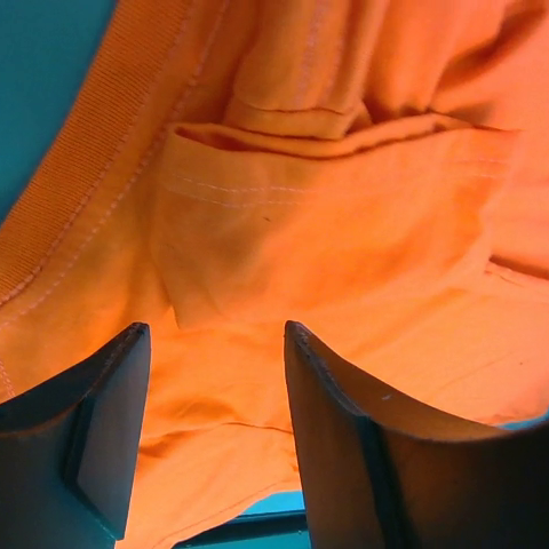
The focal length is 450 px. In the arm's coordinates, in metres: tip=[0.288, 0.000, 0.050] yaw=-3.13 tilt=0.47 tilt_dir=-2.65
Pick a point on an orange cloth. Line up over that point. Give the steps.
Orange cloth: pixel (348, 168)
Where the gripper would land: (197, 302)
Offset right in the picture ≈ 0.052 m
Offset up in the picture ≈ 0.044 m
Picture right, in the arm's axes = (cos(yaw), sin(yaw)) = (cos(-3.13), sin(-3.13)) = (-1.000, -0.012)
Picture up, in the arm's axes = (-sin(yaw), cos(yaw)) = (0.012, -1.000)
Move = offset right · picture right + offset up · picture up = 0.052 · (-1.000, -0.012) + 0.044 · (0.012, -1.000) = (-0.051, -0.045) m
Goal = tip + move = (0.288, 0.000) + (-0.051, -0.045) = (0.237, -0.045) m
Length of the move = √((-0.051)² + (-0.045)²) = 0.068 m
Lined up to begin with (within 0.02 m)? 0.068 ≥ 0.02, so no
